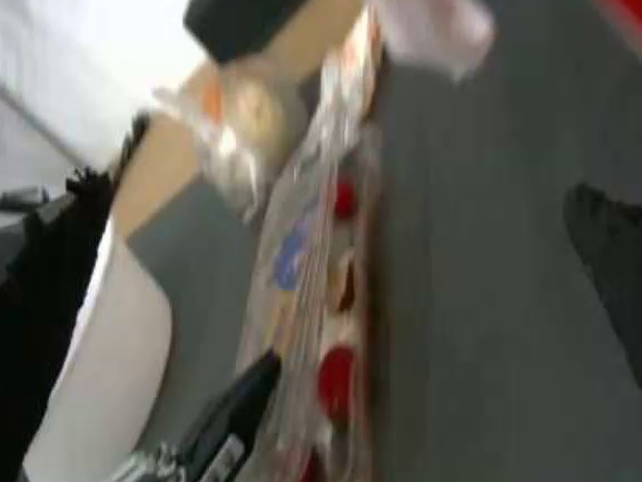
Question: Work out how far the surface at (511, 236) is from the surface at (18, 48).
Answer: 98.1 centimeters.

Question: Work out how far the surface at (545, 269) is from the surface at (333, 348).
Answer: 12.1 centimeters.

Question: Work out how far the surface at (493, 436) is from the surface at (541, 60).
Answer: 18.6 centimeters.

